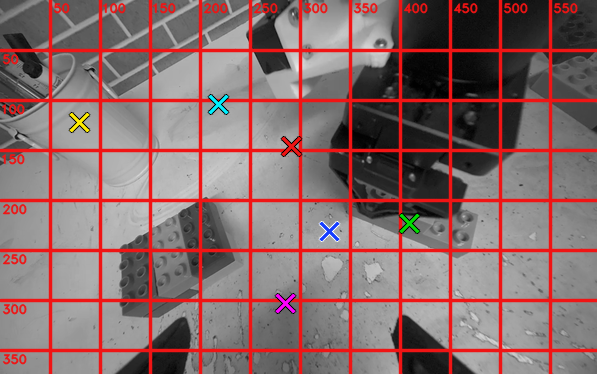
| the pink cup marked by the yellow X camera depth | 8.7 in |
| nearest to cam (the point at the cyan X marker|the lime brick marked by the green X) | the lime brick marked by the green X |
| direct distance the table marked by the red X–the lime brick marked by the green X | 6.1 in |
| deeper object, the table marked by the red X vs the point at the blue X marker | the table marked by the red X |
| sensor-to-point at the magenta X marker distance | 7.2 in |
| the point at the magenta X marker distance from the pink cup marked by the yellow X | 10.9 in |
